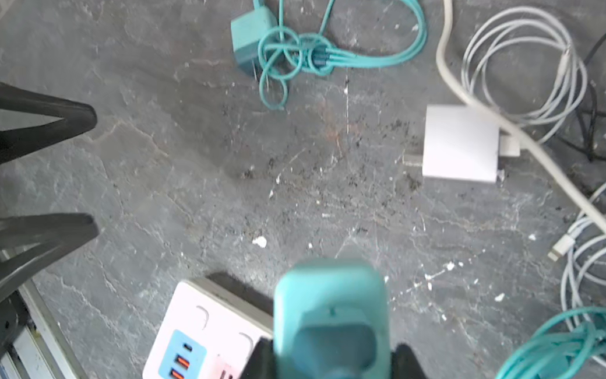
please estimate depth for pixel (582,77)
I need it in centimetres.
25.0 centimetres

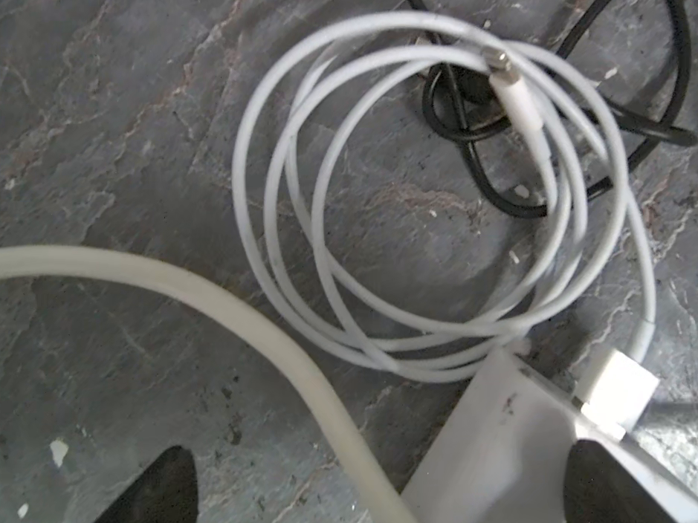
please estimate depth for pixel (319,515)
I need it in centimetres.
13.6 centimetres

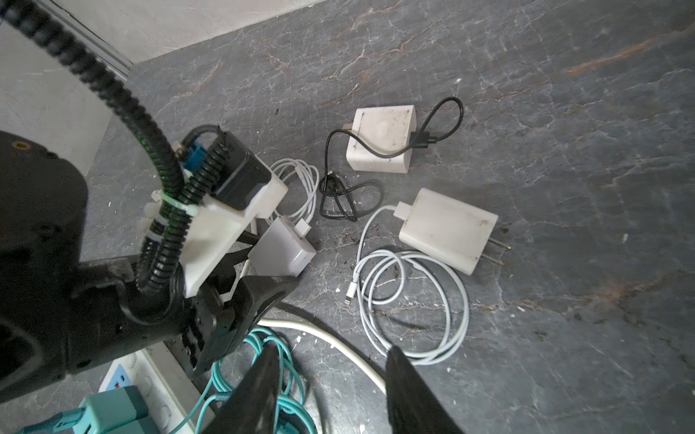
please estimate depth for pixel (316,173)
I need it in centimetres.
28.3 centimetres

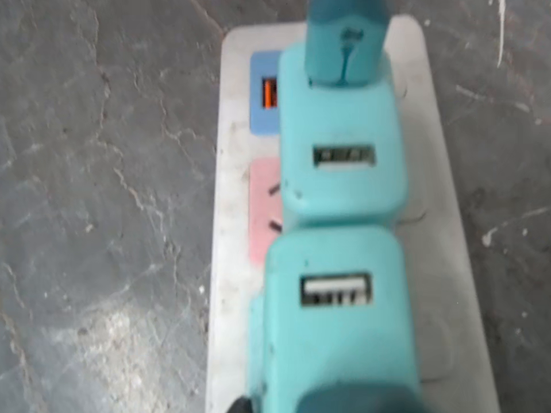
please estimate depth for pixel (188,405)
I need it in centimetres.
13.6 centimetres

